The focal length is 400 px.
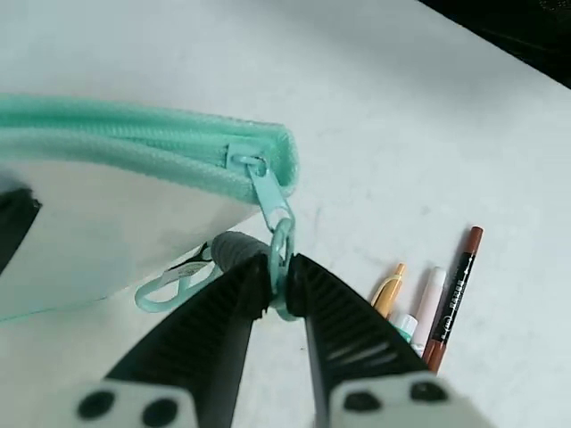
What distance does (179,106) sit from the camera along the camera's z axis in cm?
31.4

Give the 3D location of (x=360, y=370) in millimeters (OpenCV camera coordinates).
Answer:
(14, 33, 85)

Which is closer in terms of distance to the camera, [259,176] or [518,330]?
[259,176]

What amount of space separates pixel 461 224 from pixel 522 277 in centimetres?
6.3

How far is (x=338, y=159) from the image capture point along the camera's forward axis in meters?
0.324

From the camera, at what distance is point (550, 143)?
0.360 m

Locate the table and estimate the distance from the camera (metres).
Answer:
(135, 45), 0.321 metres

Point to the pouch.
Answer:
(108,134)

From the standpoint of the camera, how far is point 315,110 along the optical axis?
33.0cm

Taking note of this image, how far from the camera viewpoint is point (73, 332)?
0.265 meters

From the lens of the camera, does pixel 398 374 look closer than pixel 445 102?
Yes

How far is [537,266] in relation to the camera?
327 mm

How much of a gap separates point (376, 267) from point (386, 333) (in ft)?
0.712

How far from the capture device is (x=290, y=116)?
12.82 inches

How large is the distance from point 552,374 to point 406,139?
0.702ft

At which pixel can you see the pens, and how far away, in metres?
(453, 286), 0.307 metres

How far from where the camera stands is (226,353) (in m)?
0.093

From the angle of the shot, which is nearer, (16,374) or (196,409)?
(196,409)

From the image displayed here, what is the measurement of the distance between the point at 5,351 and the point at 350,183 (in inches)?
10.38

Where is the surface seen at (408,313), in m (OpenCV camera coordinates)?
(0.087, 0.075, 0.307)
